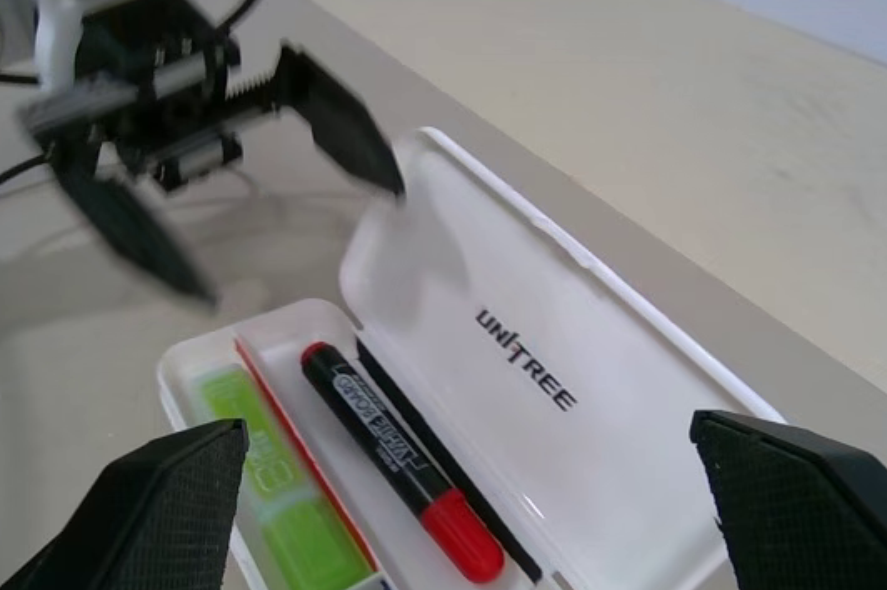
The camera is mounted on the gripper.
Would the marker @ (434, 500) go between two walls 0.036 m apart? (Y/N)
Y.

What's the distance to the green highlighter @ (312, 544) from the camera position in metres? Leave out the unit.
0.23

